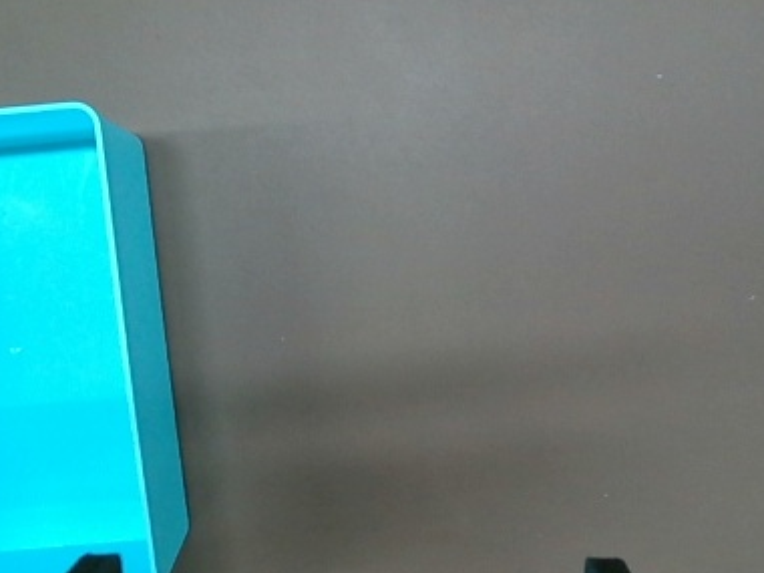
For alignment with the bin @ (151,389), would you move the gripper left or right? Left
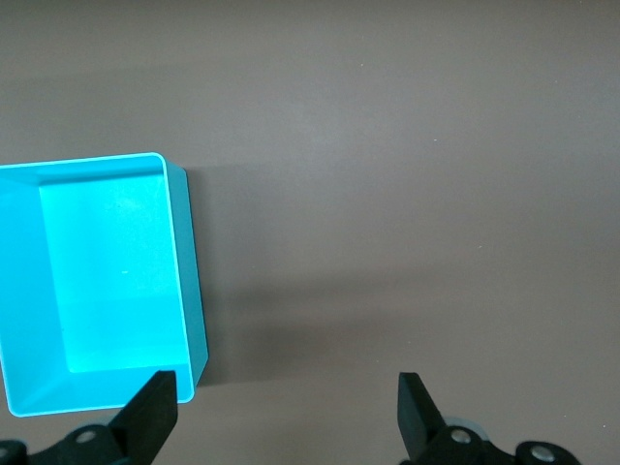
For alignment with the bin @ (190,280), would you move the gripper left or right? Left
